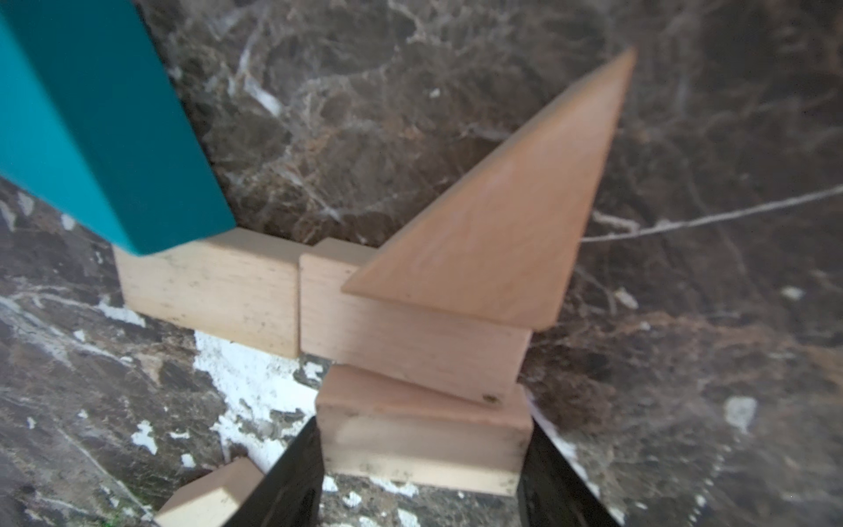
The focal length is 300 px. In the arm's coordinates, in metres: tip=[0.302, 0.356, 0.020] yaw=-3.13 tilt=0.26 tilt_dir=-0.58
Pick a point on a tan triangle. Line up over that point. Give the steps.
Tan triangle: at (492, 219)
Going straight down, the gripper lands at: (420, 433)
Error right in the picture ≈ 0.016 m
Error up in the picture ≈ 0.069 m
Picture right, in the arm's axes = (cos(yaw), sin(yaw)) = (cos(-3.13), sin(-3.13)) = (-1.000, -0.012)
Picture up, in the arm's axes = (-sin(yaw), cos(yaw)) = (0.012, -1.000)
Move = error right × picture right + error up × picture up = 0.016 × (-1.000, -0.012) + 0.069 × (0.012, -1.000) = (-0.015, -0.069) m
Target = tip + move = (0.302, 0.356) + (-0.015, -0.069) = (0.287, 0.287) m
Length of the move = √((-0.015)² + (-0.069)²) = 0.071 m
Lined up before the move (within 0.02 m)? 0.071 ≥ 0.02, so no
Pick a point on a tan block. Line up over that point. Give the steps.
Tan block: at (424, 451)
Going straight down, the gripper lands at: (420, 433)
Error right in the picture ≈ 0.003 m
Error up in the picture ≈ 0.005 m, after correcting for the viewing angle (in raw pixels, the point is below the landing spot)
Picture right, in the arm's axes = (cos(yaw), sin(yaw)) = (cos(-3.13), sin(-3.13)) = (-1.000, -0.012)
Picture up, in the arm's axes = (-sin(yaw), cos(yaw)) = (0.012, -1.000)
Move = error right × picture right + error up × picture up = 0.003 × (-1.000, -0.012) + 0.005 × (0.012, -1.000) = (-0.003, -0.005) m
Target = tip + move = (0.302, 0.356) + (-0.003, -0.005) = (0.299, 0.351) m
Length of the move = √((-0.003)² + (-0.005)²) = 0.006 m
Lined up before the move (within 0.02 m)? 0.006 < 0.02, so yes
